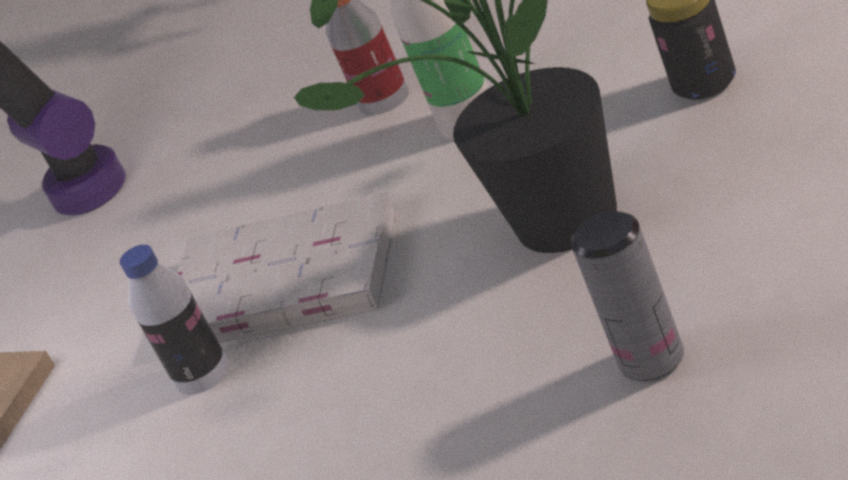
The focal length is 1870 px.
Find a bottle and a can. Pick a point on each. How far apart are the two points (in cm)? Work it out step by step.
Bottle: at (173, 323), depth ≈ 159.4 cm
Can: at (627, 295), depth ≈ 139.1 cm
Offset in the image plane ≈ 36.6 cm
Depth offset = 159.4 - 139.1 = 20.3 cm
Straight-line distance = √(offset in the image plane² + depth offset²) = √(36.6² + 20.3²) = 41.9 cm
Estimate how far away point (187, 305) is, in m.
1.599
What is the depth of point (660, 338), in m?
1.421
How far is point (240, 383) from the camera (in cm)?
162.8
